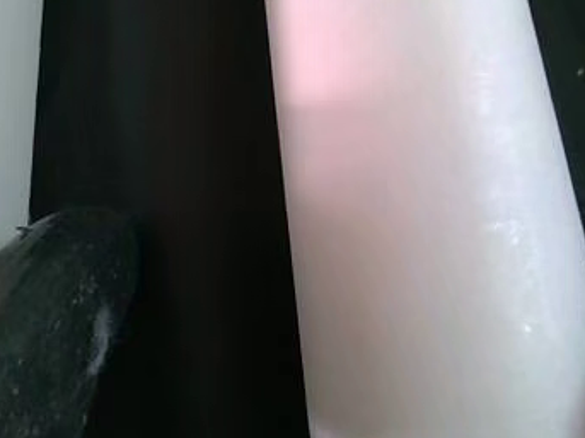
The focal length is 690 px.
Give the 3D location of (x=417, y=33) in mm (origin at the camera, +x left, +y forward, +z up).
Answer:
(-15, 80, 22)

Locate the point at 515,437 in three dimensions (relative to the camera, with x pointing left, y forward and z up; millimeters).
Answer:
(-22, 69, -21)

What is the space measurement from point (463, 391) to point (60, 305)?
4.1 cm

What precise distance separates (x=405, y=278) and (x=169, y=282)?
0.040 meters

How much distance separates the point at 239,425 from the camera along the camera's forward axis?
94mm

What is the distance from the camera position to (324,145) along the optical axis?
0.270 ft

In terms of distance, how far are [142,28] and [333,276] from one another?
0.057 m

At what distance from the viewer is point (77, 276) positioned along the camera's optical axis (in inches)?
2.93

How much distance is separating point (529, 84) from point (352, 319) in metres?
0.036

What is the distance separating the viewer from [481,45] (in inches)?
3.17

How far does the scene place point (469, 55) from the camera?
0.079 meters

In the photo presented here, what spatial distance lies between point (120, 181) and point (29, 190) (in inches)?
0.57

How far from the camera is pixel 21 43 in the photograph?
107mm

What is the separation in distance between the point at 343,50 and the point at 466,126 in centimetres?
1.8

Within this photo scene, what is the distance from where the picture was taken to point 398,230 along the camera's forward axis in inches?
2.98

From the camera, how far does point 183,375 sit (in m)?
0.097

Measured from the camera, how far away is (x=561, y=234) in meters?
0.077

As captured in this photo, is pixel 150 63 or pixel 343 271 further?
pixel 150 63

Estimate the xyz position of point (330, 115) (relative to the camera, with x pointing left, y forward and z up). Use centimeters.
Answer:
(-0.4, 8.3, 1.3)
